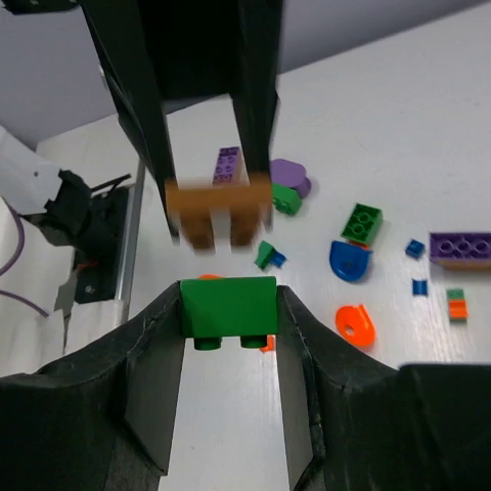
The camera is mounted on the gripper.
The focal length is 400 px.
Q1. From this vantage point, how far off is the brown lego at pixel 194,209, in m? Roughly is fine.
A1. Looks like 0.12 metres.

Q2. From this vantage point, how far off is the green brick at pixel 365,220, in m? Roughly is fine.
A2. Looks like 0.48 metres.

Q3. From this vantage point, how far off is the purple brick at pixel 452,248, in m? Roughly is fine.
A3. Looks like 0.41 metres.

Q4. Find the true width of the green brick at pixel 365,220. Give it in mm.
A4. roughly 35 millimetres

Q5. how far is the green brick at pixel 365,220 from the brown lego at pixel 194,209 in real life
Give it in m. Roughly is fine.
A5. The distance is about 0.39 metres.

